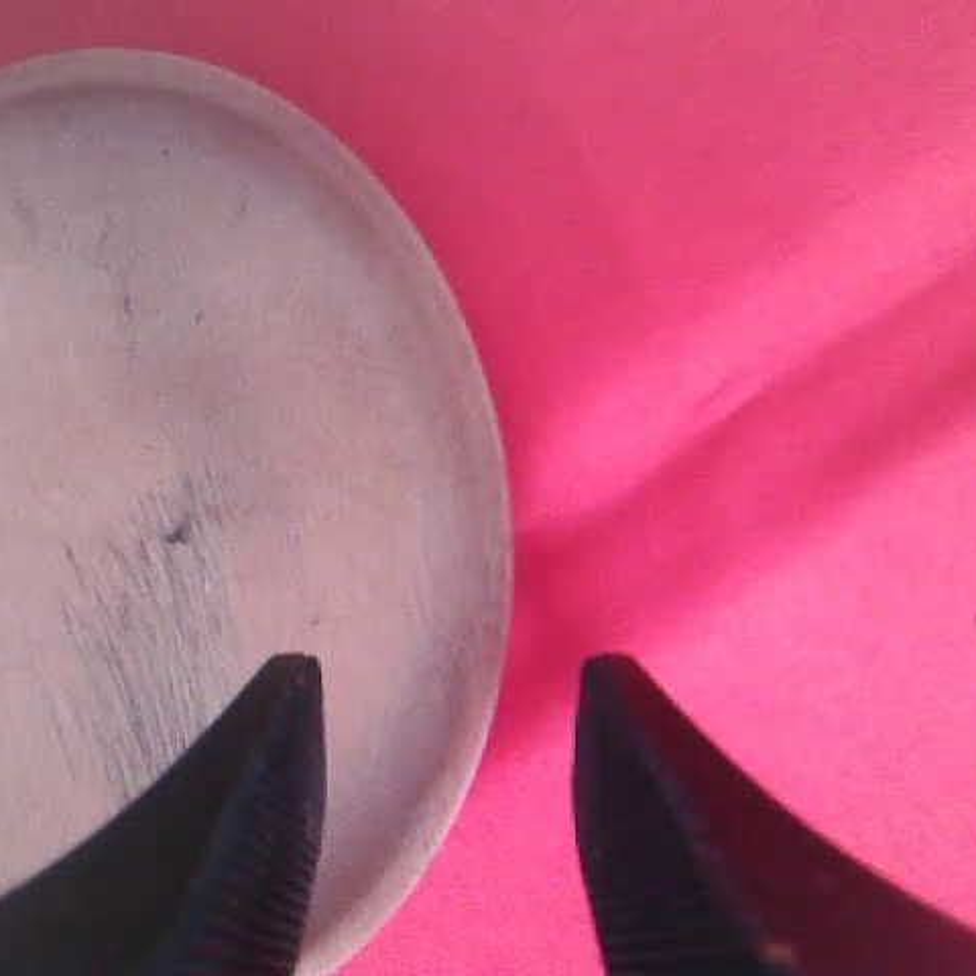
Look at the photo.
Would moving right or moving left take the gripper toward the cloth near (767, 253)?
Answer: right
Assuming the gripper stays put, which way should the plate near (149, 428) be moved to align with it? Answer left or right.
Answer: right
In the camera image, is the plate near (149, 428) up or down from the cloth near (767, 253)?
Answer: down
